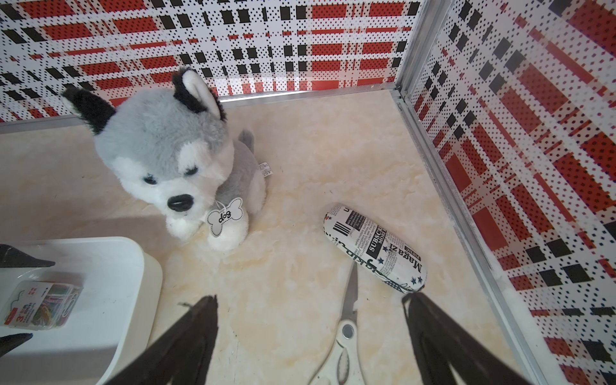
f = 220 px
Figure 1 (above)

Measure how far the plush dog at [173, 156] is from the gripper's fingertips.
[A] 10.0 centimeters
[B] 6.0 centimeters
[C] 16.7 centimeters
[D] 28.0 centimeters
[C] 16.7 centimeters
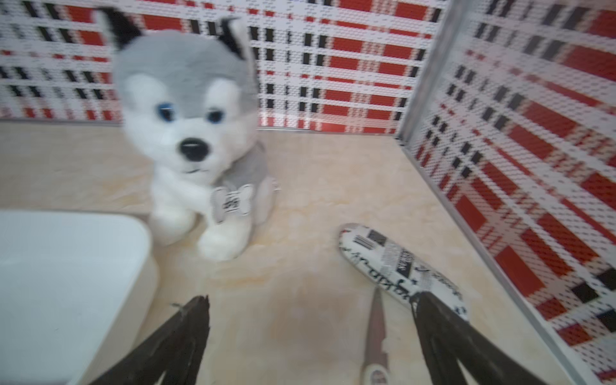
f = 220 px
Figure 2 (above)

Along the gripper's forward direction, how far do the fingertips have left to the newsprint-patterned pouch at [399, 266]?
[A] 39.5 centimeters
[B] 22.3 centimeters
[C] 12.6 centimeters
[C] 12.6 centimeters
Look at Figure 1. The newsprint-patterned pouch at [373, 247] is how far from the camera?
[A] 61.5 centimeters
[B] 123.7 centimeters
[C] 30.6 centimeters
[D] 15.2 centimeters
[C] 30.6 centimeters
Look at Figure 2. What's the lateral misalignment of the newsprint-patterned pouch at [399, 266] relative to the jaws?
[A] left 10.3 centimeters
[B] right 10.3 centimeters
[B] right 10.3 centimeters
